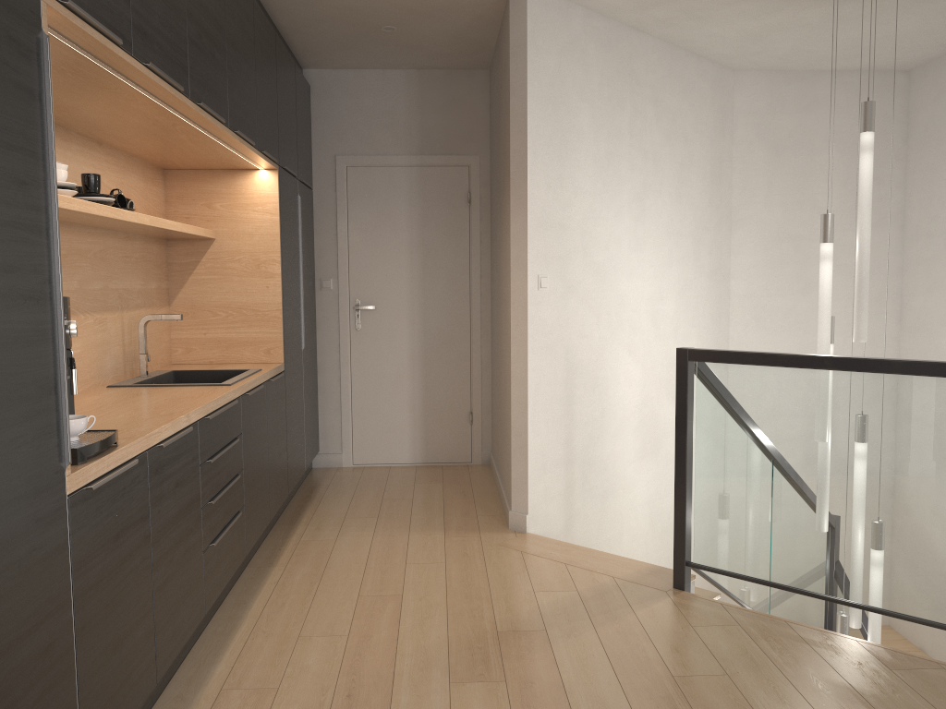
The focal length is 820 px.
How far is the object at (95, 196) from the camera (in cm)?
301.9
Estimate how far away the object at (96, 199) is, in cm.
302.3
